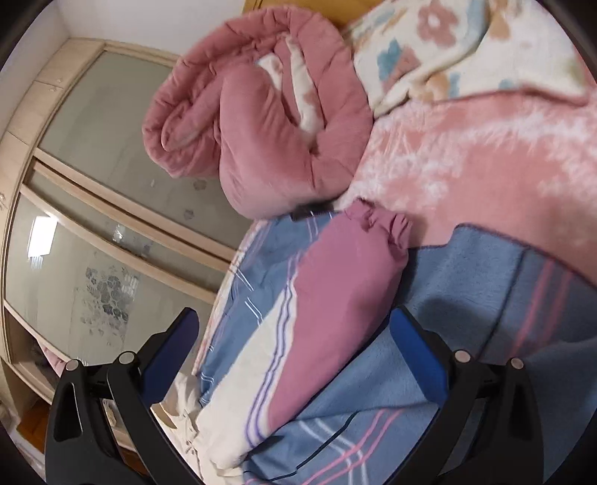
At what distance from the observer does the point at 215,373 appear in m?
0.523

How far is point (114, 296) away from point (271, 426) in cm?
104.6

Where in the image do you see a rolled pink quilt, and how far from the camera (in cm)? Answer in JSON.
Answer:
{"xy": [261, 123], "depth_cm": 35.7}

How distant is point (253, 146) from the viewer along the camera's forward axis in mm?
363

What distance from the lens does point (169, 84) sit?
42.2 cm

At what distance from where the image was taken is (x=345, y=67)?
1.051 feet

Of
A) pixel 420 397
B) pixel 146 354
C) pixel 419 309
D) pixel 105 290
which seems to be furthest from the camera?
pixel 105 290

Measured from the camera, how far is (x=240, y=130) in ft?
1.225

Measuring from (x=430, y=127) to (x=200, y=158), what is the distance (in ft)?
1.659

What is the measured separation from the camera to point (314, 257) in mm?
258

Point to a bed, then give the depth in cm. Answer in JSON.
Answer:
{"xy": [466, 283], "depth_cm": 10.3}

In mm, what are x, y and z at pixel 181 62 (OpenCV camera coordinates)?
(-298, -476, 402)

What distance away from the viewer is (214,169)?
1.906 feet

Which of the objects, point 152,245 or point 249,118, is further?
point 152,245

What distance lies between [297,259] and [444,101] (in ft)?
1.041

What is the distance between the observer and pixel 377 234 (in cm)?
17.1

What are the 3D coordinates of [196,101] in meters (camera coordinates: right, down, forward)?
(-0.245, -0.356, 0.454)

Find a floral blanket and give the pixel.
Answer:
(466, 49)

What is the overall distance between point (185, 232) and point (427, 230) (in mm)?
974

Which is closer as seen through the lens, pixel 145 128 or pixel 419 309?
pixel 419 309
